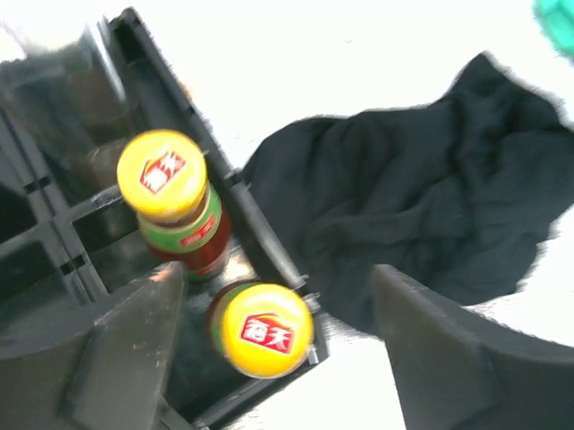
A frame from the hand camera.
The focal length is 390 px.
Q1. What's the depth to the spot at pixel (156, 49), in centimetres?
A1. approx. 30.0 centimetres

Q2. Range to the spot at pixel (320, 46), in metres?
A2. approx. 0.413 metres

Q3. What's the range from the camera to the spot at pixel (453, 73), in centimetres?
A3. approx. 42.5 centimetres

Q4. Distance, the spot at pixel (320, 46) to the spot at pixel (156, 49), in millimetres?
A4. approx. 184 millimetres

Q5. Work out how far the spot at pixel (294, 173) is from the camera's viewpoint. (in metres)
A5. approx. 0.331 metres

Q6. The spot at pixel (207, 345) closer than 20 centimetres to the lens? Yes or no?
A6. no

